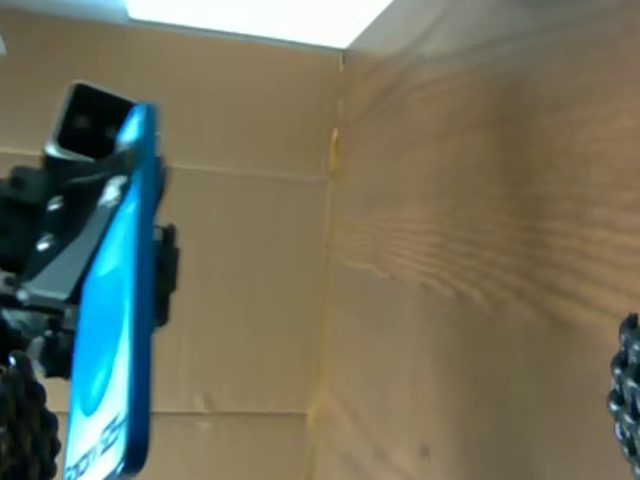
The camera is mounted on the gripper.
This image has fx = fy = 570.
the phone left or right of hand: left
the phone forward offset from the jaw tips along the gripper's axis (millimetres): 78
